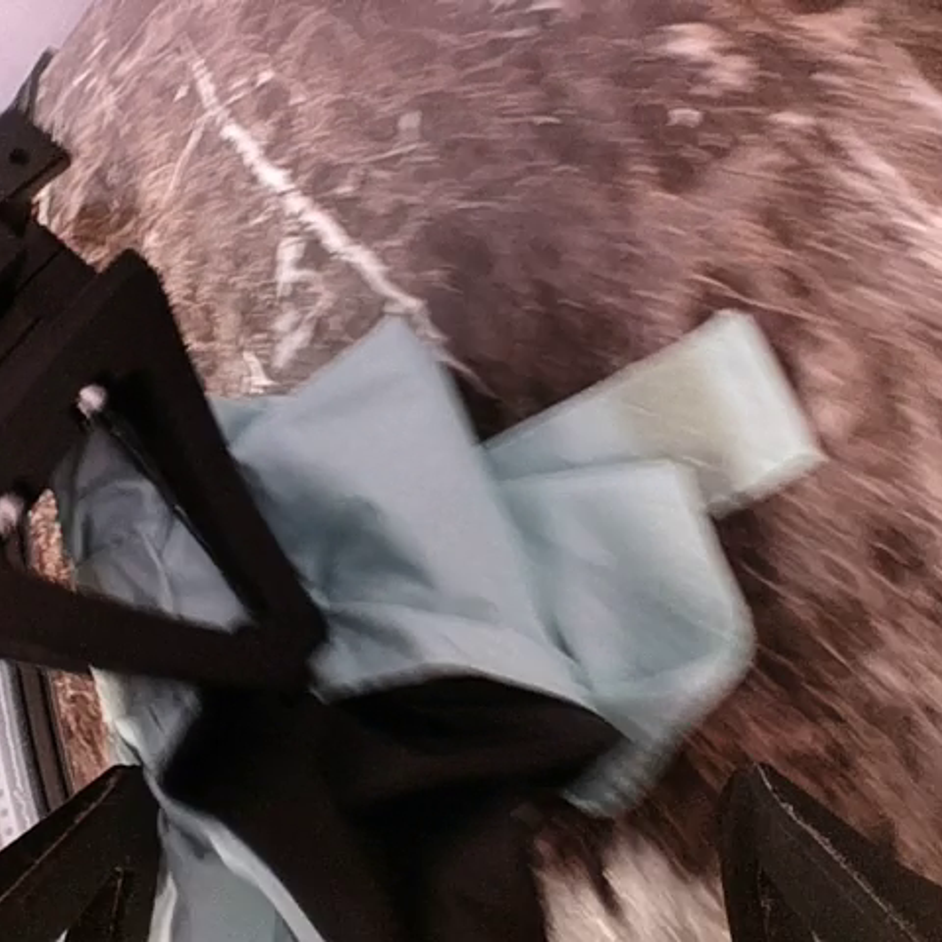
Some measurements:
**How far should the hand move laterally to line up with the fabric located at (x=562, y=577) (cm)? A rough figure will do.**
Right by 2 cm.

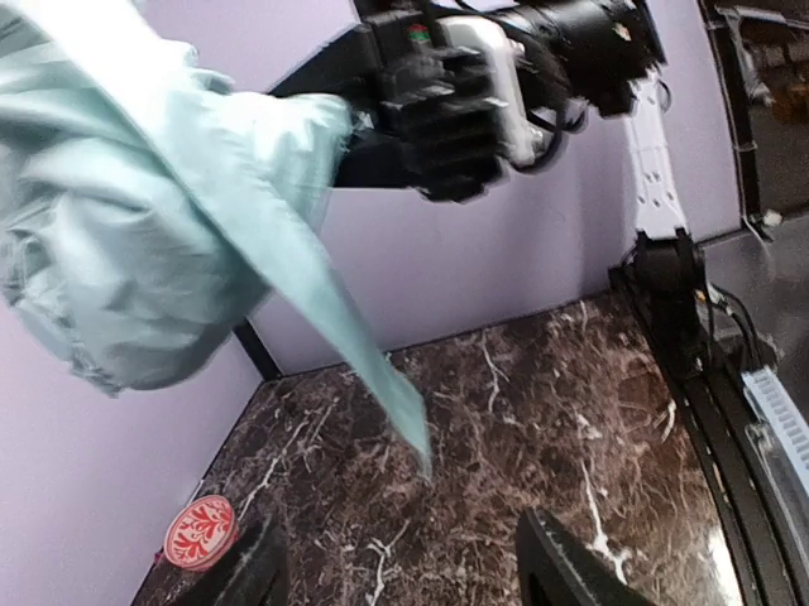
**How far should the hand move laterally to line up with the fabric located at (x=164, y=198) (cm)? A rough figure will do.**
Left by 5 cm.

